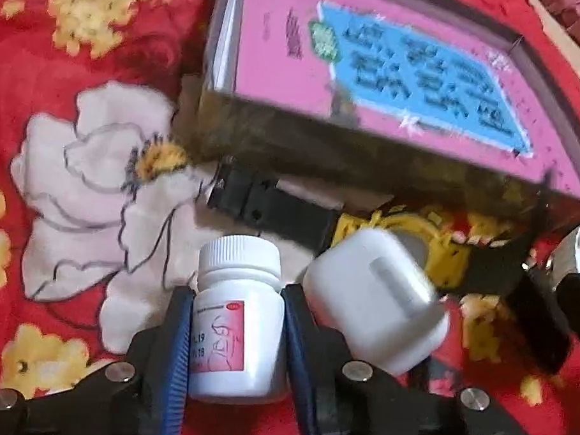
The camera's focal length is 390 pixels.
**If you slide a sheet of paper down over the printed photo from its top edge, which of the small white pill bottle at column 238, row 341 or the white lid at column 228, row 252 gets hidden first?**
the white lid

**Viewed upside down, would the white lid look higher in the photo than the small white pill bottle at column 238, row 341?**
no

